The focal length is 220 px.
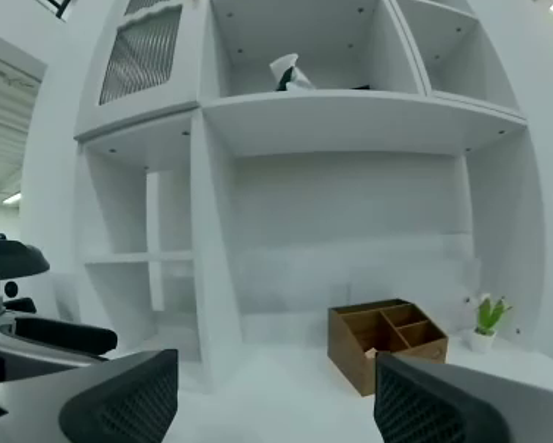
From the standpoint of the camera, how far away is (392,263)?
1.860 ft

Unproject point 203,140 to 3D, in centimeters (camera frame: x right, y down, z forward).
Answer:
(-12.4, -14.1, 36.2)

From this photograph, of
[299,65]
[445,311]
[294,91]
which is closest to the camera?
[294,91]

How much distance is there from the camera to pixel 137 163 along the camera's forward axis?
0.51 m

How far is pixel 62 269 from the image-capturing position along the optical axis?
28.76 inches

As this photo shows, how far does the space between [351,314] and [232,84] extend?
685 mm

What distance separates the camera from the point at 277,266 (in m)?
0.60

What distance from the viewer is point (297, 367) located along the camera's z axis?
403mm

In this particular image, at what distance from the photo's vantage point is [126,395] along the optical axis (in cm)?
4.3

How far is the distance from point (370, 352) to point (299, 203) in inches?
15.87

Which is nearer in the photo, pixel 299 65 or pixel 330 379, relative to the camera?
pixel 330 379

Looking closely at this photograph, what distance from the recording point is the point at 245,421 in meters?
0.25

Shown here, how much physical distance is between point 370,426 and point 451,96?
0.58 meters

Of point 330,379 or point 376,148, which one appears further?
point 376,148

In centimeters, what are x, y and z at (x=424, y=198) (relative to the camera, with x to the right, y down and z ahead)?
(42.5, -7.2, 57.7)

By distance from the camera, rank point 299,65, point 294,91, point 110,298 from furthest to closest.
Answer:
point 299,65 → point 110,298 → point 294,91

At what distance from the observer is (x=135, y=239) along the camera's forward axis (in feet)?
1.73

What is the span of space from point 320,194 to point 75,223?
582 mm

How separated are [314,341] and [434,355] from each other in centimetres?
29.0

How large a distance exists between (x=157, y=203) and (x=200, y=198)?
0.41 meters

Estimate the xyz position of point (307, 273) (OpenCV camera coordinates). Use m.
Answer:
(0.085, 0.141, 0.589)

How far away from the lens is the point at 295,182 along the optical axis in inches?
24.14
